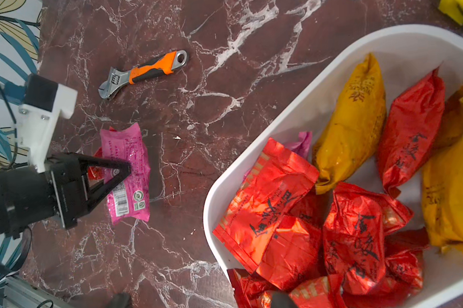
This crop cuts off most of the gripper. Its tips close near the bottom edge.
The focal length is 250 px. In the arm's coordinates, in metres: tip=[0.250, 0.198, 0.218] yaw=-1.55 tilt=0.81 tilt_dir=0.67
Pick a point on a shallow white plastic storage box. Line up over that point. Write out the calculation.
Shallow white plastic storage box: at (407, 31)
Where the gripper would land: (285, 253)
Error right in the picture ≈ 0.092 m
Error up in the picture ≈ 0.153 m
Picture right, in the arm's axes = (cos(yaw), sin(yaw)) = (cos(-1.55), sin(-1.55)) = (0.021, -1.000)
Picture up, in the arm's axes = (-sin(yaw), cos(yaw)) = (1.000, 0.021)
Move = error right × picture right + error up × picture up = 0.092 × (0.021, -1.000) + 0.153 × (1.000, 0.021) = (0.155, -0.089) m
Goal = tip + move = (0.250, 0.198) + (0.155, -0.089) = (0.405, 0.109) m
Length of the move = √(0.155² + (-0.089)²) = 0.179 m
Lined up before the move (within 0.02 m)? 0.179 ≥ 0.02, so no
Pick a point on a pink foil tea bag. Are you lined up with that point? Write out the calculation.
Pink foil tea bag: at (131, 198)
Where the gripper would land: (285, 253)
Error right in the picture ≈ -0.226 m
Error up in the picture ≈ 0.045 m
Picture right, in the arm's axes = (cos(yaw), sin(yaw)) = (cos(-1.55), sin(-1.55)) = (0.021, -1.000)
Picture up, in the arm's axes = (-sin(yaw), cos(yaw)) = (1.000, 0.021)
Move = error right × picture right + error up × picture up = -0.226 × (0.021, -1.000) + 0.045 × (1.000, 0.021) = (0.040, 0.227) m
Goal = tip + move = (0.250, 0.198) + (0.040, 0.227) = (0.290, 0.425) m
Length of the move = √(0.040² + 0.227²) = 0.230 m
Lined up (within 0.02 m)? 0.230 ≥ 0.02, so no
